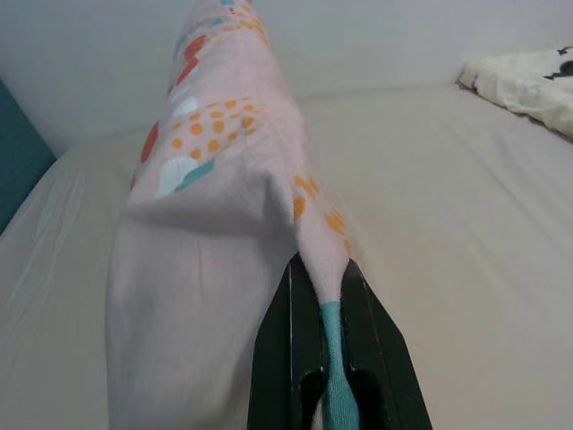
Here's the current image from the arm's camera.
pixel (560, 302) camera distance (cm): 44
extra depth of pixel (567, 257) over pixel (157, 172) (cm): 32
estimated depth of pixel (559, 262) (cm): 48
closer one (pixel (538, 322), pixel (364, 99)): pixel (538, 322)
pixel (27, 385) depth estimate (cm): 46
